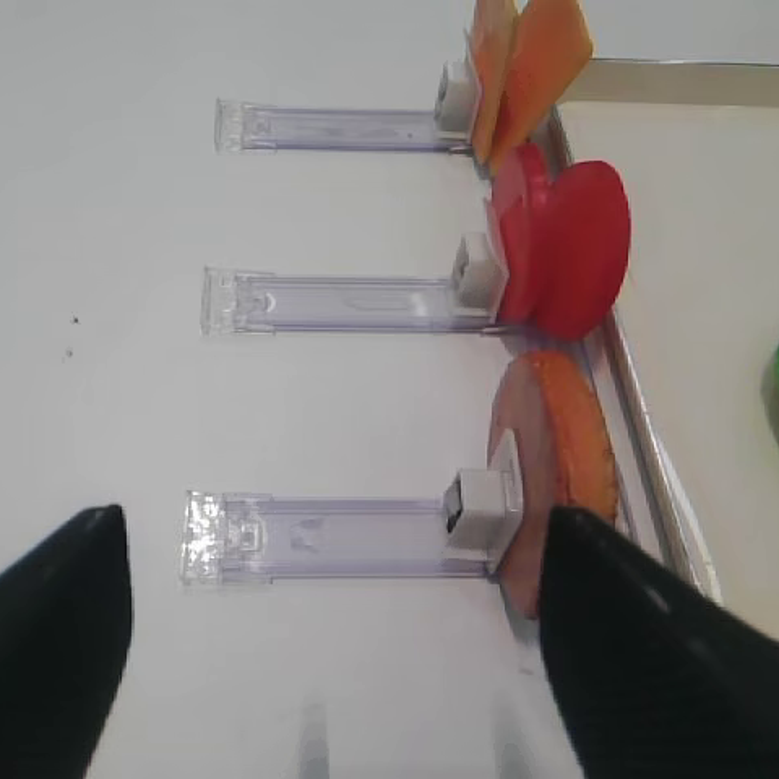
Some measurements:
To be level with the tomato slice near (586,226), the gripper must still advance 24.1 cm.
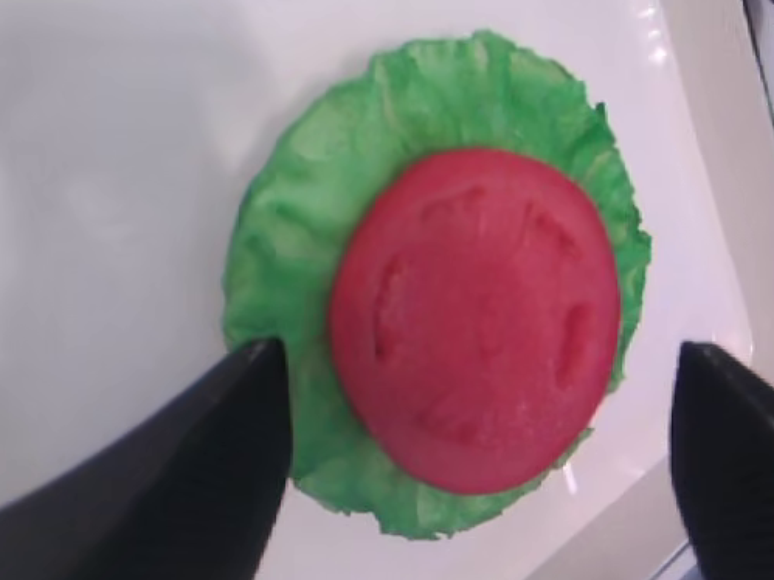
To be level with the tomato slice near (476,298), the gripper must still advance 4.7 cm.
